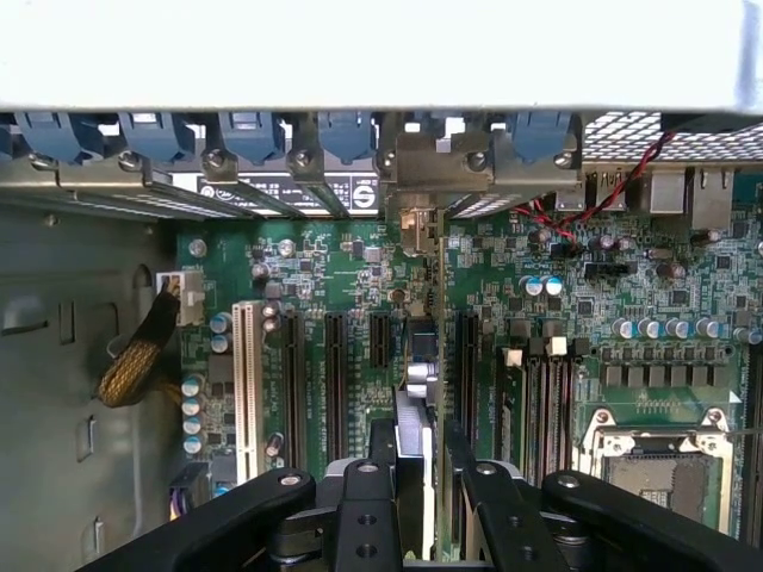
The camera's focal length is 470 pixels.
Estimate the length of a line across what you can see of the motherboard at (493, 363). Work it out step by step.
Actual size ≈ 27.3 cm
Edge pixels: (184, 373), (749, 355)
Apparent size = √((749 − 184)² + (373 − 355)²) = 565 px
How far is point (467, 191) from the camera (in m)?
0.115
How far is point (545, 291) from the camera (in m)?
0.217
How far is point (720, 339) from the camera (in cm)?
22.4
